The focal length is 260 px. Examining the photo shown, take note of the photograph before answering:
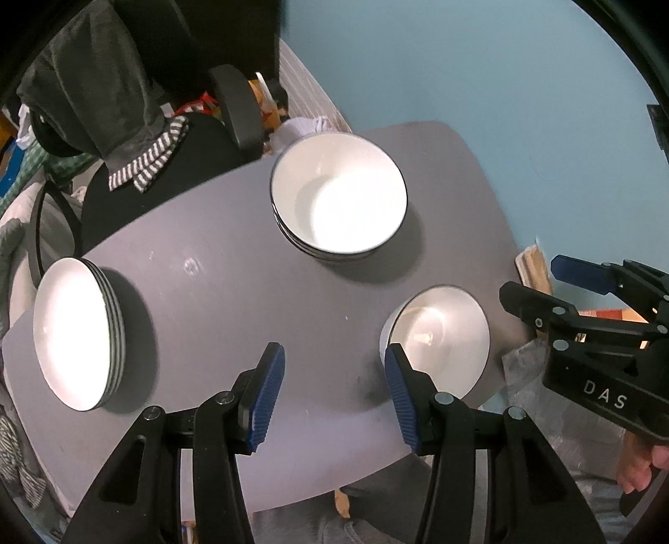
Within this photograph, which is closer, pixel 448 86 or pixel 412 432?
pixel 412 432

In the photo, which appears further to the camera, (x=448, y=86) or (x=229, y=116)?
(x=229, y=116)

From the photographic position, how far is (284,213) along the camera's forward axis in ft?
0.677

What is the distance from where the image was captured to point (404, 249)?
26.3 centimetres

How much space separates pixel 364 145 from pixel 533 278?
0.261 meters

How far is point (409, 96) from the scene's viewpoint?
1.097 ft

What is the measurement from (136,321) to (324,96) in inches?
27.25

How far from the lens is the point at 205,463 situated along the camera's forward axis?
0.155ft

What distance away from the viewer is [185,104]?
67.1cm

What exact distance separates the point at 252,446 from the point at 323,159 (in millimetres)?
216

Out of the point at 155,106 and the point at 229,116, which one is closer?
the point at 229,116

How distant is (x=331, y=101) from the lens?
0.569 m

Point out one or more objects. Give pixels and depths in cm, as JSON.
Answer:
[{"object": "grey table", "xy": [234, 293], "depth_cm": 23.3}]

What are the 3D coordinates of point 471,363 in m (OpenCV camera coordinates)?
(0.134, 0.079, 0.209)

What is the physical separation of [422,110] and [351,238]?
0.931ft

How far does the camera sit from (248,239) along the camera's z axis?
9.49 inches

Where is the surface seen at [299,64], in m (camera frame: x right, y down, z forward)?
(-0.100, -0.671, 0.581)

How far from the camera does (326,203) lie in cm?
23.8
